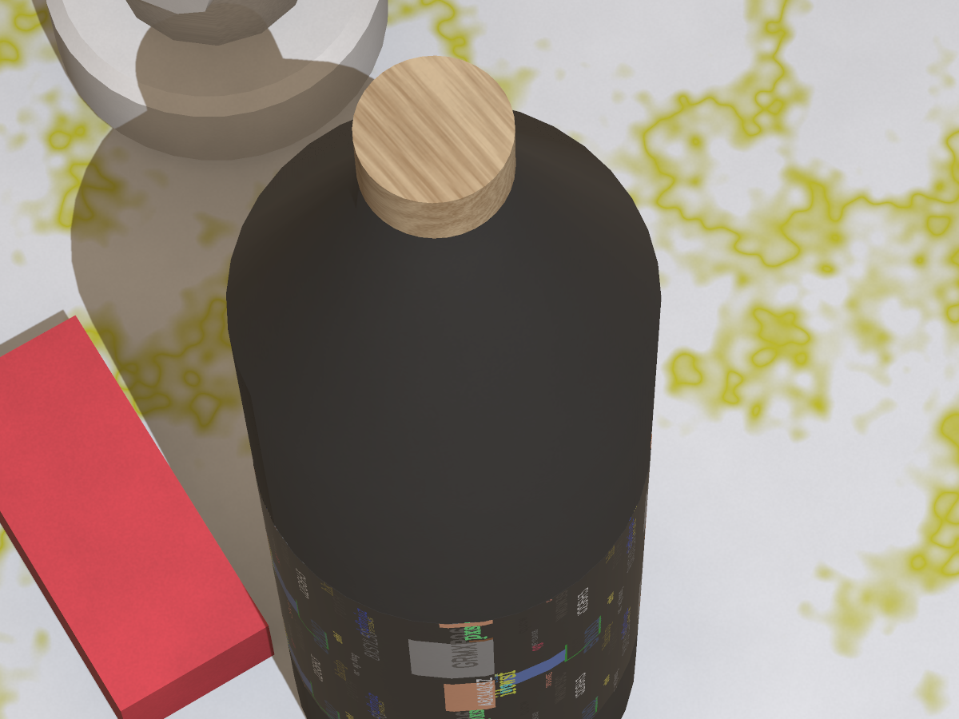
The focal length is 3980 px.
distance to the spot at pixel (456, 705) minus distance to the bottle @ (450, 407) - 5.6 inches
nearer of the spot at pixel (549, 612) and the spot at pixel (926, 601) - the spot at pixel (549, 612)
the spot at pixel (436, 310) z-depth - 29.8 inches
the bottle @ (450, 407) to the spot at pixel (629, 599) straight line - 6.5 inches
